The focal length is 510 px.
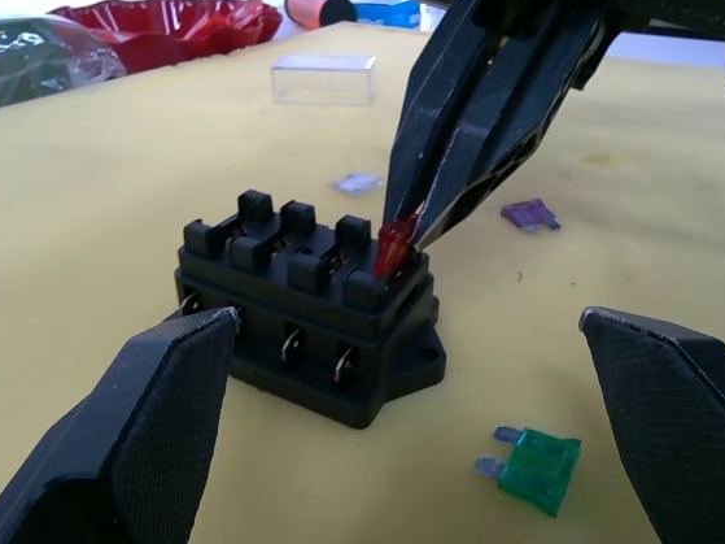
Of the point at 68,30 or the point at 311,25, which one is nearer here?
the point at 68,30

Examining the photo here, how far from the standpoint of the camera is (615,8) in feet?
0.410

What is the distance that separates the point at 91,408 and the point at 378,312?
7.0 cm

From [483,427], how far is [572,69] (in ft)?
0.290

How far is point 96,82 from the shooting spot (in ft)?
1.399

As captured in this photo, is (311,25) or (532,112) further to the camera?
(311,25)

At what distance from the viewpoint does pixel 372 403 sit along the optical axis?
0.125m

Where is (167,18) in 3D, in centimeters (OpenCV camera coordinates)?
(-23.6, -30.6, 61.3)

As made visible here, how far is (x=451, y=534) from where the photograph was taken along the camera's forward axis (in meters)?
0.103

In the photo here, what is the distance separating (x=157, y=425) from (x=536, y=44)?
0.371 feet

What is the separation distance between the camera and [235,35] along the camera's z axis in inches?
19.61

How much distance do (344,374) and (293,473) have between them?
0.026 m

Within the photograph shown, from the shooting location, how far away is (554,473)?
0.111m

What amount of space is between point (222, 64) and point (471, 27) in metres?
0.398

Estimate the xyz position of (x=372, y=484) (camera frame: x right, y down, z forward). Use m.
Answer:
(0.002, 0.048, 0.113)

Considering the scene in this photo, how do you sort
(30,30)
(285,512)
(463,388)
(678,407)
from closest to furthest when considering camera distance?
(678,407) → (285,512) → (463,388) → (30,30)

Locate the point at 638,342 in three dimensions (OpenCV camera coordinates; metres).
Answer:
(0.046, 0.012, 0.084)

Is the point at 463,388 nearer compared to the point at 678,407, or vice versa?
the point at 678,407

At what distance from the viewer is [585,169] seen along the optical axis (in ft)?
0.845

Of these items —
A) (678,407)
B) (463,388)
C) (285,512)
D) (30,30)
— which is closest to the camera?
(678,407)

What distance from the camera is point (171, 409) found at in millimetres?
68

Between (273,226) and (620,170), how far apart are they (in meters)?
0.194

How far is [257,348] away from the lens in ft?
0.457
